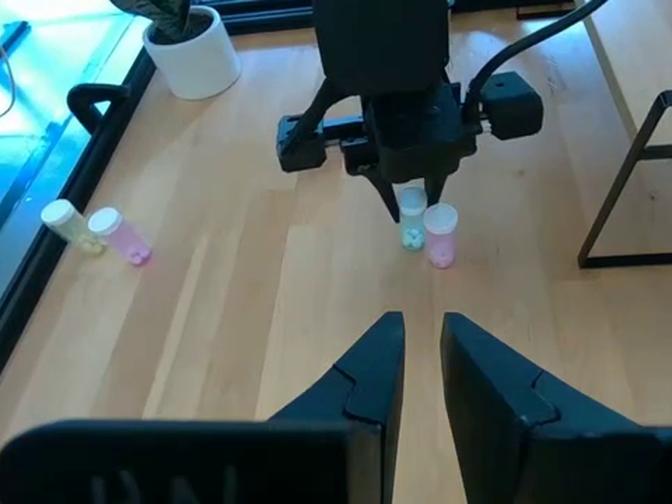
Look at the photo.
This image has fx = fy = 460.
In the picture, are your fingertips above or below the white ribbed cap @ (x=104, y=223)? below
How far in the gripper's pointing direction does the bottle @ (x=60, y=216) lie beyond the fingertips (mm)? about 304 millimetres
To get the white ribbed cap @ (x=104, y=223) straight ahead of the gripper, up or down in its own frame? down
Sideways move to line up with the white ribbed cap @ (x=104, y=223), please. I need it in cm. 26.0 centimetres to the left
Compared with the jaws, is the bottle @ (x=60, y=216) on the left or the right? left
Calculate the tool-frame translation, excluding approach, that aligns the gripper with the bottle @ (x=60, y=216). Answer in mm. 309 millimetres to the left / 51 millimetres down
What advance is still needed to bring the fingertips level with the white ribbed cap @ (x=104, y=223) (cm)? about 28.9 centimetres
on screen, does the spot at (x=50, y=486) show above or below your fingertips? below
